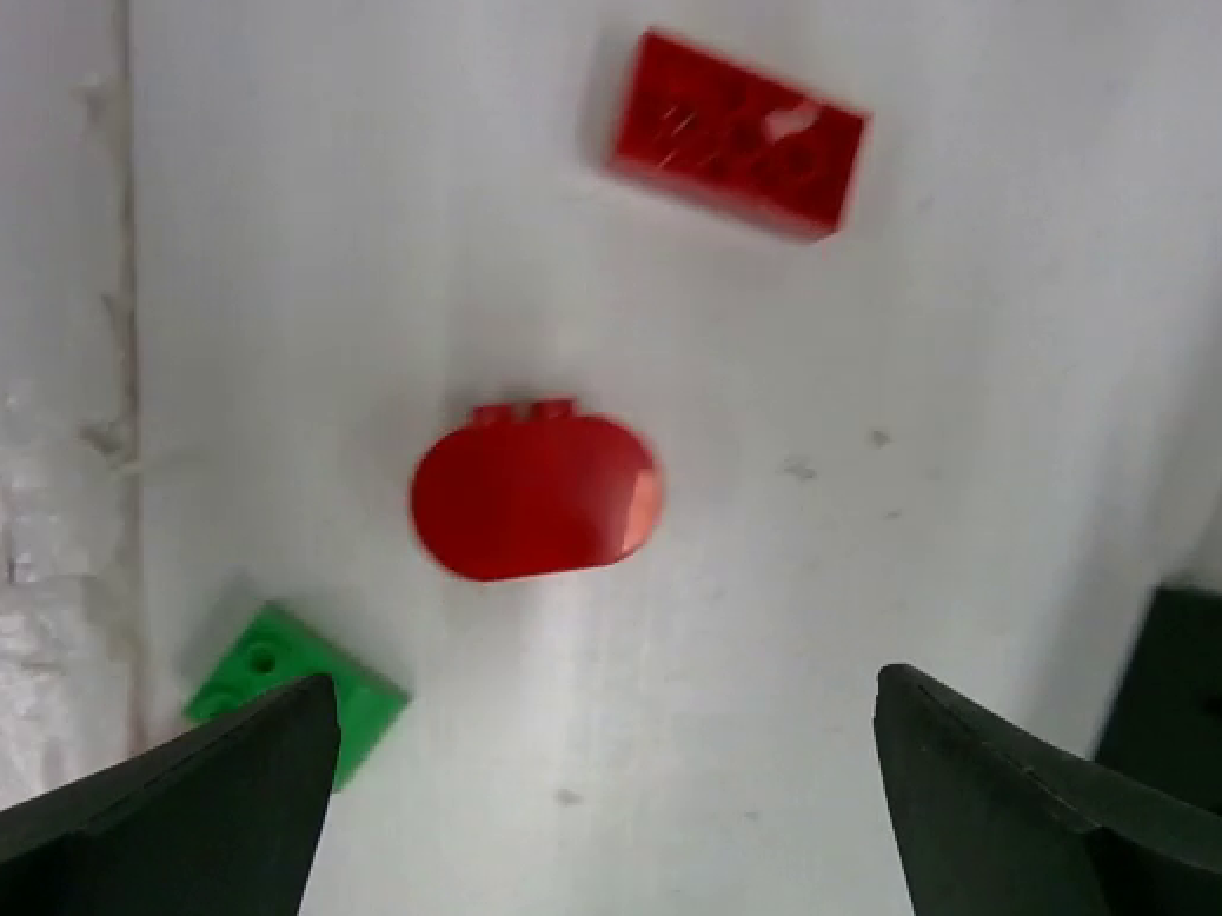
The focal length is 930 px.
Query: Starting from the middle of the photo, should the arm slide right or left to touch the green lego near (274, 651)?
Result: left
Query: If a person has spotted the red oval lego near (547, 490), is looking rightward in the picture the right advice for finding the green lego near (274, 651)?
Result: no
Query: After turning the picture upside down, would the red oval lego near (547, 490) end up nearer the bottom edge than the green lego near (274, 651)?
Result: yes
